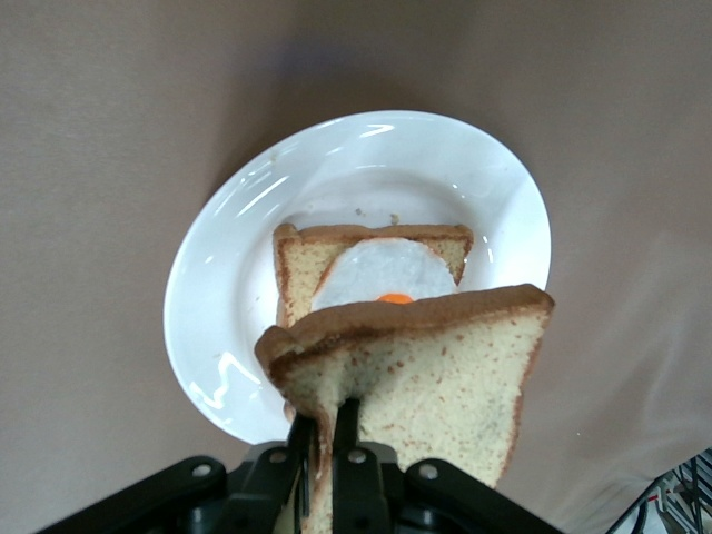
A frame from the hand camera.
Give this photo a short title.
Gripper making a sandwich

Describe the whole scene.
A shiny white plate sits on a plain brownish surface, with a slice of bread and what looks like a fried egg on it. In front, a black two-fingered gripper holds a second slice of bread partly over the plate. Some dark wires or bars show in the lower right corner.

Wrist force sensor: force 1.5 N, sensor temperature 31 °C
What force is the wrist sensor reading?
1.5 N

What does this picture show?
A black gripper holds a slice of bread above a white plate that has another slice of bread with a fried egg on it.

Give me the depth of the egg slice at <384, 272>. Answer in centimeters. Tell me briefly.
From the viewpoint of this photo, the egg slice at <384, 272> is 21.2 centimeters away.

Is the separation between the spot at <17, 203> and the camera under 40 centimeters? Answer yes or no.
Yes

